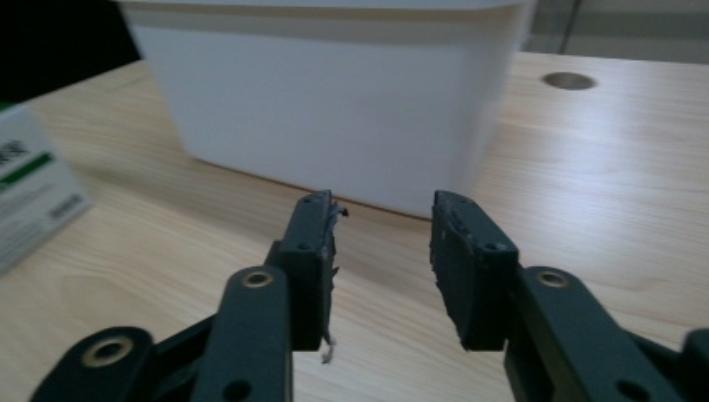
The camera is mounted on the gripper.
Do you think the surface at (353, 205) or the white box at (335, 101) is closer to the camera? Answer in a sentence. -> Weighing the surface at (353, 205) against the white box at (335, 101) for camera distance, the nearer is the white box at (335, 101).
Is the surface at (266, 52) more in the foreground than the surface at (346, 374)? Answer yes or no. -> no
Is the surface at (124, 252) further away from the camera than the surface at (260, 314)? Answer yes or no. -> yes
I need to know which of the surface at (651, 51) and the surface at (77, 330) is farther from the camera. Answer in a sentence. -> Comparing the surface at (77, 330) and the surface at (651, 51), the more distant object is the surface at (651, 51).
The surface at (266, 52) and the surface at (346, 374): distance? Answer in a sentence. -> The real-world distance between the surface at (266, 52) and the surface at (346, 374) is approximately 156 mm.
